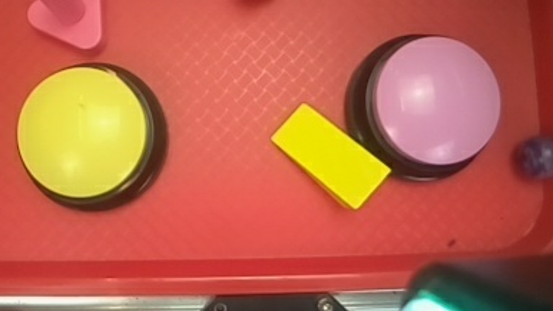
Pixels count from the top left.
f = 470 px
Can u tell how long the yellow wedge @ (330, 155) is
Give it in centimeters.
6.5 cm
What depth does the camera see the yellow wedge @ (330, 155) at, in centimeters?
26.9 cm
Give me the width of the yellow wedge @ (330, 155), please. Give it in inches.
1.2 in
